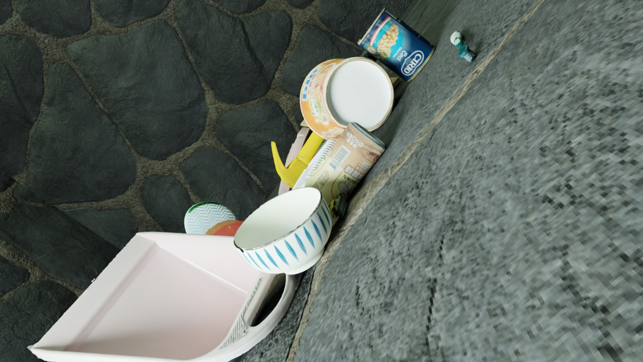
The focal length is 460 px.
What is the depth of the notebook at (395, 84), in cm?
96.1
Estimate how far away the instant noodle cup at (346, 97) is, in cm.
78.2
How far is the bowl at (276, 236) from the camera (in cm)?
53.9
